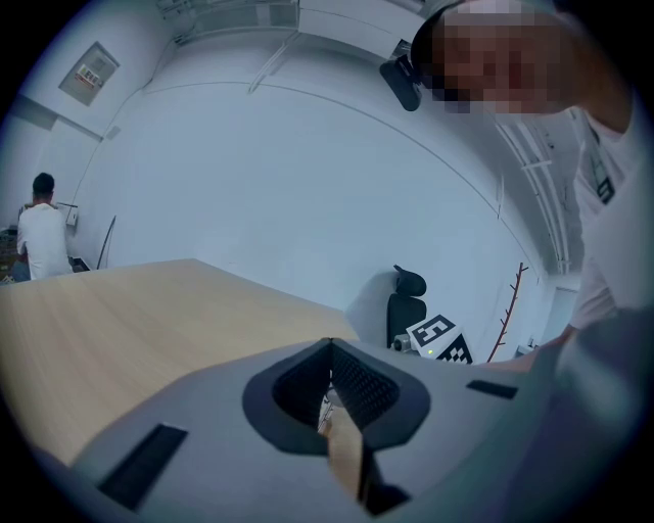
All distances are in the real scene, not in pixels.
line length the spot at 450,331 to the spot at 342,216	81 cm
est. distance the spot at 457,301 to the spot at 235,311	157 cm
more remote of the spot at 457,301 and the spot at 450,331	The spot at 457,301
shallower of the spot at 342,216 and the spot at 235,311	The spot at 235,311
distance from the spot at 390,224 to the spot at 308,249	54 cm
